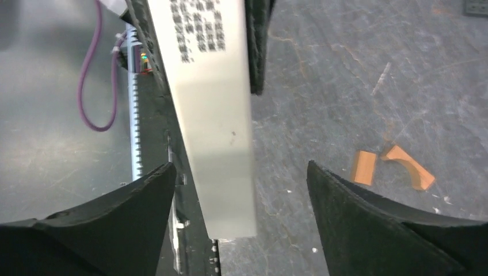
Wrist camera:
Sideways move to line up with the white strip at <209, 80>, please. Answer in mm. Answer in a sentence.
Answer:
Lining my fingers up with the white strip at <209, 80> takes a sideways move of 10 mm to the left.
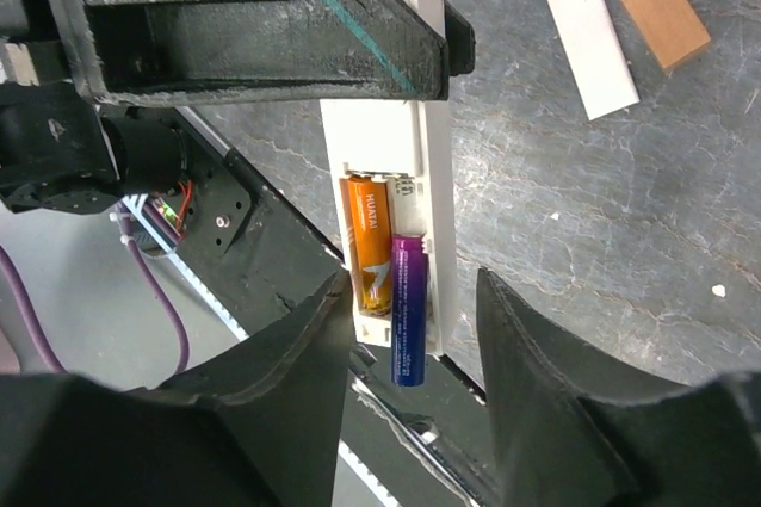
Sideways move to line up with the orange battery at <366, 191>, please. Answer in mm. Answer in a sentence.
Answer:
Lining my fingers up with the orange battery at <366, 191> takes a sideways move of 13 mm to the left.
